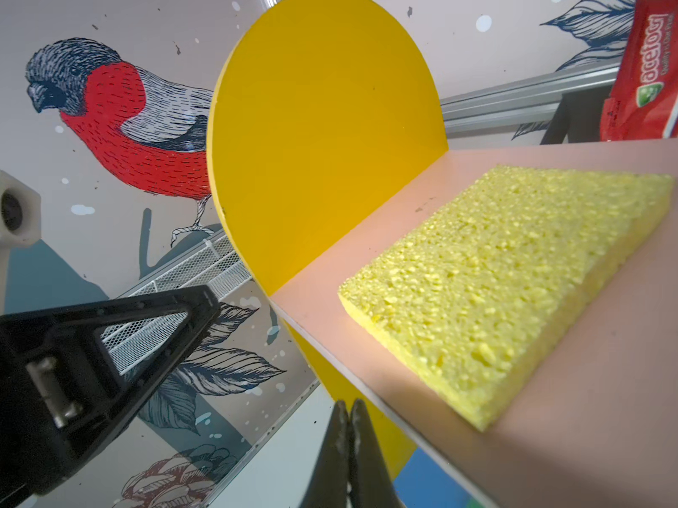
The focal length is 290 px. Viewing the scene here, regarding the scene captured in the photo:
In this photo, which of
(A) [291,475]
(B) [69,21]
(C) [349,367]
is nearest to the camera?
(C) [349,367]

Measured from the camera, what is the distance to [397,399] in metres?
0.097

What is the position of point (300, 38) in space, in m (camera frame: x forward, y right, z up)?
(0.159, -0.021, 0.113)

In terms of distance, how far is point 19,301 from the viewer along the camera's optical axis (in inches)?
15.41

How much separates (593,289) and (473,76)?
1.140 ft

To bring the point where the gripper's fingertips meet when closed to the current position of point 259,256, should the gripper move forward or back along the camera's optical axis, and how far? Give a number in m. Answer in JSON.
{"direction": "forward", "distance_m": 0.074}

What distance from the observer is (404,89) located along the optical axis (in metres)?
0.210

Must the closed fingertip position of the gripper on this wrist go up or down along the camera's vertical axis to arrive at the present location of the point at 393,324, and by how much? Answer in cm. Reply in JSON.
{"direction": "up", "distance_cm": 2.5}

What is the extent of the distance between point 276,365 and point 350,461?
2.021 ft

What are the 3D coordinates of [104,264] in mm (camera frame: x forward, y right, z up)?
(436, -346, -15)

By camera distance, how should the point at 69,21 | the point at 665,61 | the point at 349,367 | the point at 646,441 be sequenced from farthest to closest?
the point at 69,21, the point at 665,61, the point at 349,367, the point at 646,441

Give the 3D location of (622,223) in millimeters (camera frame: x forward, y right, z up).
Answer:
(98, 102, 10)

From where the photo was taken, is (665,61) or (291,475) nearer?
(665,61)

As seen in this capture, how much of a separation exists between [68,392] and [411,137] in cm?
24.3

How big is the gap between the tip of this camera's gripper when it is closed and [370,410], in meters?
0.185

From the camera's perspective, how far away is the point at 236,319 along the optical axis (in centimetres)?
56.9

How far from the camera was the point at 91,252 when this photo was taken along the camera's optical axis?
1.394ft

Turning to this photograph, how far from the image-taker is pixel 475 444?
0.079 m

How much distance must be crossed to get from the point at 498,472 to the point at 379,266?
0.264ft

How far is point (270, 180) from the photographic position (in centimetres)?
16.4

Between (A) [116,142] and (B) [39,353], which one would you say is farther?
(A) [116,142]

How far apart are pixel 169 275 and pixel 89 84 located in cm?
26.0

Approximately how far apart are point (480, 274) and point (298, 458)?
1.826 feet

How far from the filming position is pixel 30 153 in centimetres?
37.2

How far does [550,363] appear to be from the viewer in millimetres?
87

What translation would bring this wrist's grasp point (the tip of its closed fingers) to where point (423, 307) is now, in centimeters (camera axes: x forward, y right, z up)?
(1.0, 2.9, 3.1)
